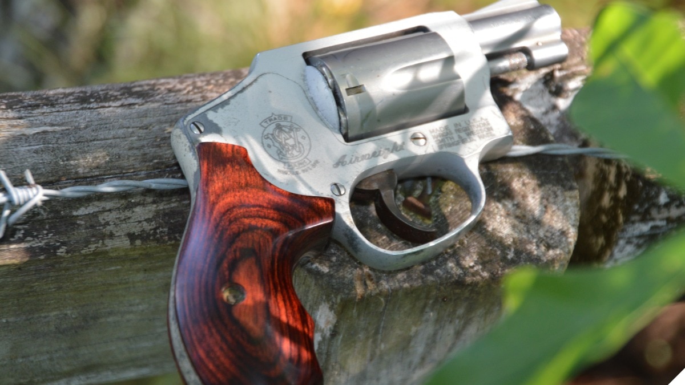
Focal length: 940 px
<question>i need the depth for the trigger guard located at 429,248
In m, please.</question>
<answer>0.325 meters</answer>
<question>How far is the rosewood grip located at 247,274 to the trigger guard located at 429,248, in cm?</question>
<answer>6.7 centimeters</answer>
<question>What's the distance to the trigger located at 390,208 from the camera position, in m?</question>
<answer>0.335 meters</answer>
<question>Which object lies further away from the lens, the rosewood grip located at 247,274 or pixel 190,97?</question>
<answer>Pixel 190,97</answer>
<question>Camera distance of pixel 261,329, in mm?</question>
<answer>287 millimeters</answer>
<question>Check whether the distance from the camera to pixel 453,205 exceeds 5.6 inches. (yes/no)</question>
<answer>Yes</answer>
